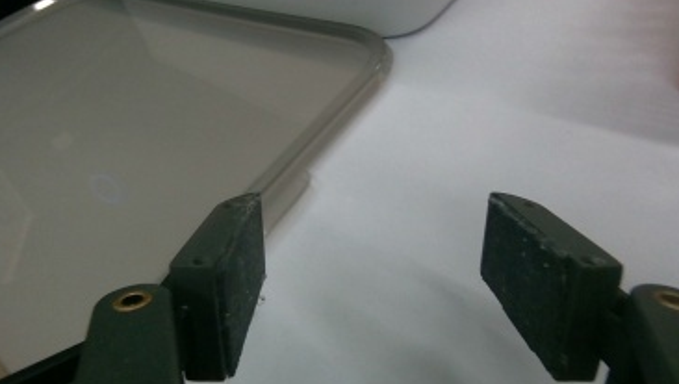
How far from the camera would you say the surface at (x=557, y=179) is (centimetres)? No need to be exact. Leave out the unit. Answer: 14
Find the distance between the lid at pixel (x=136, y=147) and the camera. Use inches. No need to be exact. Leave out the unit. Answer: 8
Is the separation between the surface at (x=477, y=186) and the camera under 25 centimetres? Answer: yes
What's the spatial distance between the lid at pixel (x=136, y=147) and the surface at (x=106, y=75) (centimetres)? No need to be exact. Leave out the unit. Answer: 9
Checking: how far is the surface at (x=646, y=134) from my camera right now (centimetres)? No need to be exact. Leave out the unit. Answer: 15
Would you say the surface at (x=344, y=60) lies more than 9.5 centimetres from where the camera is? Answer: yes
